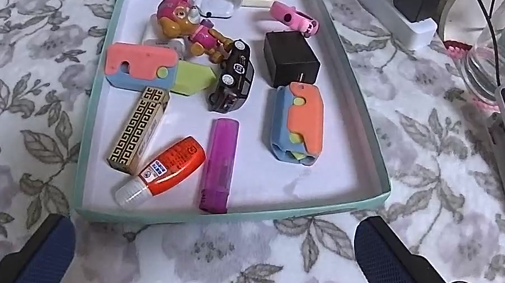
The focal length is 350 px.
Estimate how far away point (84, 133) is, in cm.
26.0
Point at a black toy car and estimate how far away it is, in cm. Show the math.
Pixel: (234, 76)
Opposite edges: (219, 72), (252, 85)
Size in pixels = √((252 - 219)² + (85 - 72)²) = 35 px
True size ≈ 3.0 cm
Distance = focal length × true size / size in pixels = 350 × 3.0 / 35 = 30.0 cm
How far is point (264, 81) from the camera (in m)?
0.322
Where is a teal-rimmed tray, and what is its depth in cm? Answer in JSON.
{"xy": [352, 81], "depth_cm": 29.3}
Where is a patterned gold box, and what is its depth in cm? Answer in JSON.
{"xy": [139, 129], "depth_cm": 27.5}
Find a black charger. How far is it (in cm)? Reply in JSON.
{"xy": [290, 59], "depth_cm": 29.9}
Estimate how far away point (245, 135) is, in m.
0.287
